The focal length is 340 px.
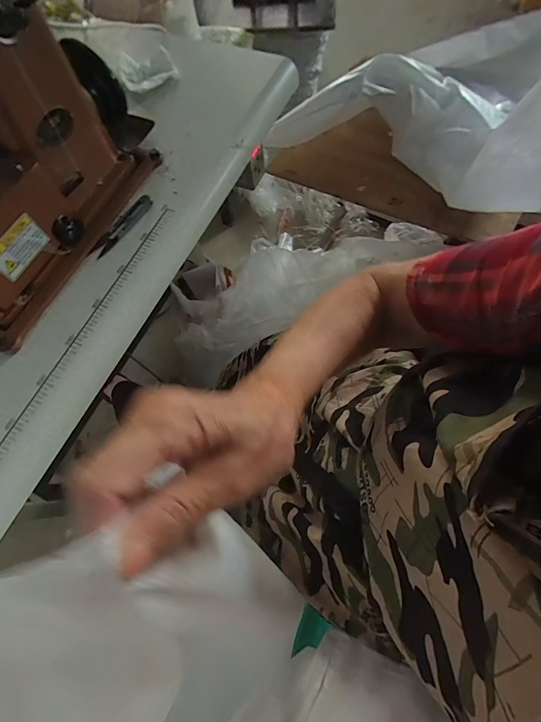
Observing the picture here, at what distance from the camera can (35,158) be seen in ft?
1.190

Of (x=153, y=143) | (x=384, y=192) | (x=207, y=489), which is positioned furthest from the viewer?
(x=384, y=192)

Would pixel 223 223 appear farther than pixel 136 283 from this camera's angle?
Yes

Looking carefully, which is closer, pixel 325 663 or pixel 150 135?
pixel 325 663

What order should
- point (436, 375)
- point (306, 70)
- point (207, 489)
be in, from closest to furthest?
1. point (207, 489)
2. point (436, 375)
3. point (306, 70)

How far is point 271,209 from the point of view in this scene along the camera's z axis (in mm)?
1355

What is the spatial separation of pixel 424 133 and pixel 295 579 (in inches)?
31.27

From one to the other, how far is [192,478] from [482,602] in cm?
18.2

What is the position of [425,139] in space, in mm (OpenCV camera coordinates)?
(306, -436, 669)

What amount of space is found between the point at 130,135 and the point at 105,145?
0.062m

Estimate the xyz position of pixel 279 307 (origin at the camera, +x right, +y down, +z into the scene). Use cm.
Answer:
(2.2, -13.4, 84.6)

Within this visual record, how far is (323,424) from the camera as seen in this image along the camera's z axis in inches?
17.29

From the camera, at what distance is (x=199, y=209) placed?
17.94 inches

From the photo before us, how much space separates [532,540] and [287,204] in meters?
1.351

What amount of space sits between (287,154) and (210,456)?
0.838 meters

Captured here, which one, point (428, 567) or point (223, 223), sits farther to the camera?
point (223, 223)

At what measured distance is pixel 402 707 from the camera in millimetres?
300

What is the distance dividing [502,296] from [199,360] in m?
0.837

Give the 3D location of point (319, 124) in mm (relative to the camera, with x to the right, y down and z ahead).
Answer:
(101, -489, 702)

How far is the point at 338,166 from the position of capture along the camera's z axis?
0.753 meters

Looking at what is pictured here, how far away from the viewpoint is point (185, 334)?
911 mm

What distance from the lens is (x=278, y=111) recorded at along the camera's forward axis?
0.640m

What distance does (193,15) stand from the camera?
3.186 ft
